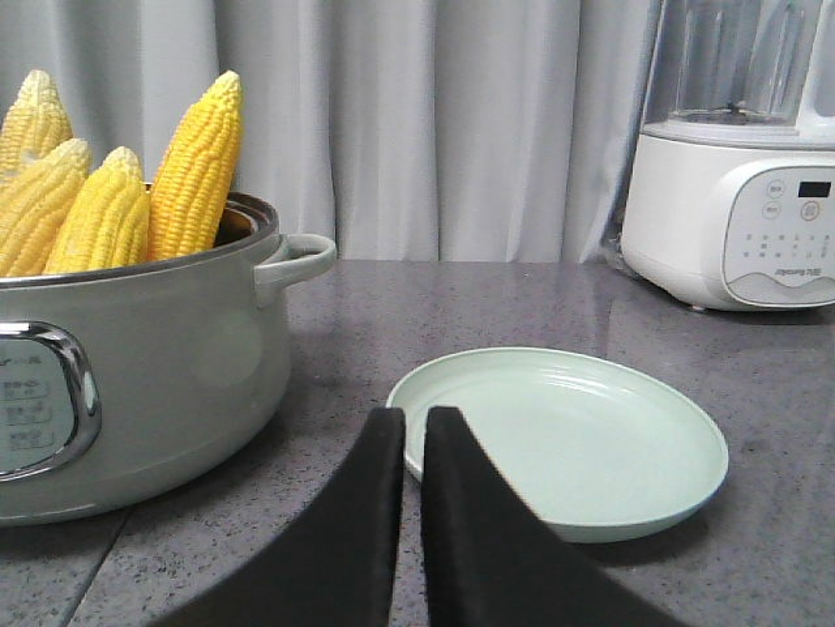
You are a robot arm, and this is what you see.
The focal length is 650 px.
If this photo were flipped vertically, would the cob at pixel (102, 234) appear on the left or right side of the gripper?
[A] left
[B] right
[A]
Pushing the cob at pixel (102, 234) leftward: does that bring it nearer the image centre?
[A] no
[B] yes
[A]
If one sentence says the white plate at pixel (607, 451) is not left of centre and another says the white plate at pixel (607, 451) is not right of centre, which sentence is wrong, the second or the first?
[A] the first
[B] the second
[B]
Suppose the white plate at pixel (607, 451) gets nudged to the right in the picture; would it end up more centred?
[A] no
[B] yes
[A]
